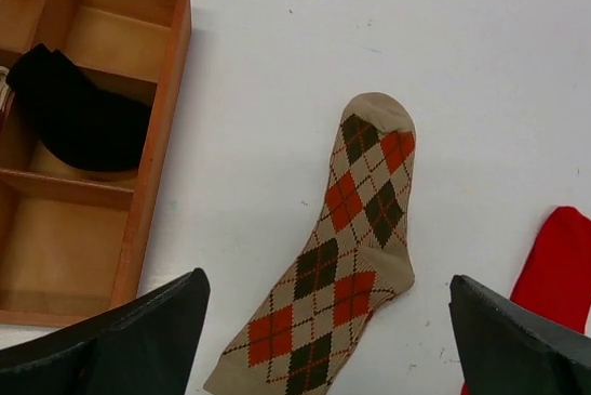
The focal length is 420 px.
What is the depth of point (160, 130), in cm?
30.0
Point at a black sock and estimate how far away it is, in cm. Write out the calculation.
Position in the image: (76, 112)
Endpoints: (53, 153), (95, 84)
Size in pixels = √((95 - 53)² + (153 - 84)²) = 81 px
Physical size ≈ 5.7 cm
Distance = focal length · physical size / size in pixels = 420 · 5.7 / 81 = 29.6 cm
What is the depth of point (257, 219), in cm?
34.5
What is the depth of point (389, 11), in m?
0.445
